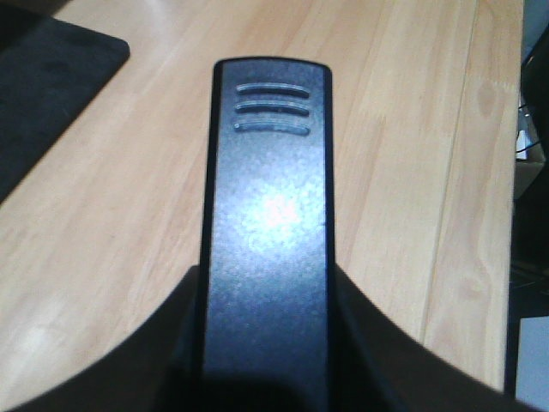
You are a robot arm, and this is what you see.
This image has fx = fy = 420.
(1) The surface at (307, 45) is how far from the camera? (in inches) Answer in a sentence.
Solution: The surface at (307, 45) appears at a camera distance of 14 inches.
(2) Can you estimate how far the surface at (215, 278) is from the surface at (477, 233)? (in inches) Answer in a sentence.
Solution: The straight-line distance between the surface at (477, 233) and the surface at (215, 278) is 9 inches.
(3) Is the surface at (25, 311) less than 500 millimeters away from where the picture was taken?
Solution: yep
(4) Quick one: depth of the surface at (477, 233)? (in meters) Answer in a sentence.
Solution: From the lens, the surface at (477, 233) is about 0.26 meters away.
